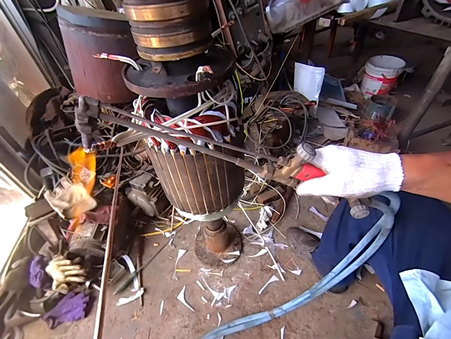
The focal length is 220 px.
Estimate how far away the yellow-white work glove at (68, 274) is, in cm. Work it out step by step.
Opposite edges: (52, 289), (84, 269)
True size ≈ 13.9 cm
Apparent size = √((84 - 52)² + (289 - 269)²) = 38 px
Depth = focal length · true size / apparent size = 220 · 13.9 / 38 = 80.5 cm
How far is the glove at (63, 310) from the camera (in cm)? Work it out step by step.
Opposite edges: (50, 328), (87, 295)
True size ≈ 18.1 cm
Apparent size = √((87 - 50)² + (328 - 295)²) = 50 px
Depth = focal length · true size / apparent size = 220 · 18.1 / 50 = 79.6 cm
